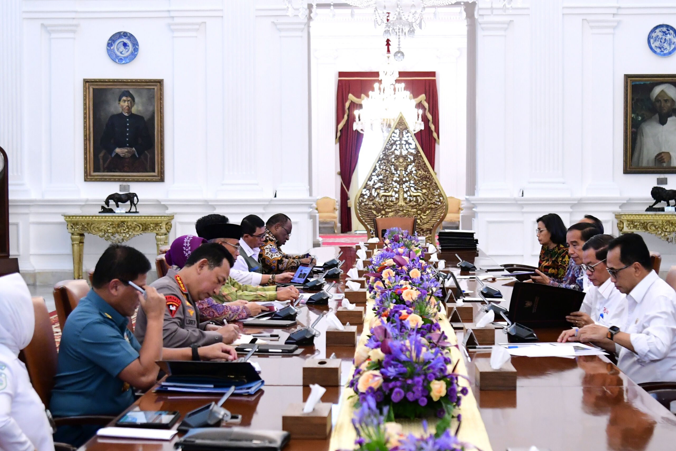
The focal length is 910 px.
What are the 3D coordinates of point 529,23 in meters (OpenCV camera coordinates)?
(2.37, -2.49, 11.25)

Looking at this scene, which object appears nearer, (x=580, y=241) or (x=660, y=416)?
(x=660, y=416)

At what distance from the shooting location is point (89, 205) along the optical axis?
1133 cm

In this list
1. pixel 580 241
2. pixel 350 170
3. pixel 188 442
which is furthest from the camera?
pixel 350 170

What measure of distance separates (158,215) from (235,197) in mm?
961

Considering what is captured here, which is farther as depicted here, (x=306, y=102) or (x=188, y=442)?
(x=306, y=102)

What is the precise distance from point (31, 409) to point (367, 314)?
2.37 metres

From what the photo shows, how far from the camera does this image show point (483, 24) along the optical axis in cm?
1129

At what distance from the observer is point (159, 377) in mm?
3388

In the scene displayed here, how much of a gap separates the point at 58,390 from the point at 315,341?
1087 millimetres

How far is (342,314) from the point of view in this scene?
445 centimetres

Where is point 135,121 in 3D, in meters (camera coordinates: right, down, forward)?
(-2.53, -1.30, 11.39)

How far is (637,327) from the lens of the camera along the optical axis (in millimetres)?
3828

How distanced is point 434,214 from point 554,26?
4.27m

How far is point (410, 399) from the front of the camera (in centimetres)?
229

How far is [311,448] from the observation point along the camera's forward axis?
2.23 meters

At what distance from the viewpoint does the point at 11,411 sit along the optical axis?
2486 millimetres

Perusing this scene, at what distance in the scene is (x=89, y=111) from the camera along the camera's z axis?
11.4 m

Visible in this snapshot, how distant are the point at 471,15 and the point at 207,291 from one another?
27.8 ft

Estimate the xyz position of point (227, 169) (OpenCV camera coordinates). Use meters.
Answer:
(-1.38, -0.70, 11.33)

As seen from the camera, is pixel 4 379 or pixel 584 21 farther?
pixel 584 21

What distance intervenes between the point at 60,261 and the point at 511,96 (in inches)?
237

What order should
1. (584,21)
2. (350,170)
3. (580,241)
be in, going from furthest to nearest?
1. (350,170)
2. (584,21)
3. (580,241)
